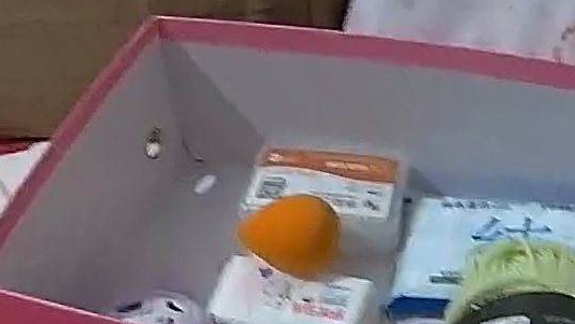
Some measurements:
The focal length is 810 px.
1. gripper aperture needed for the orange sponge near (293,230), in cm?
about 4.6 centimetres
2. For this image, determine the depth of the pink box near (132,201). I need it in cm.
about 44.8 centimetres
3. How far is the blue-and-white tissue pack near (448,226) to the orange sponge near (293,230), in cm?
about 8.7 centimetres
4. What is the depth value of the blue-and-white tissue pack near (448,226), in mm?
about 430 millimetres
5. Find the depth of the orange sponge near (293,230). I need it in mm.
about 398 millimetres
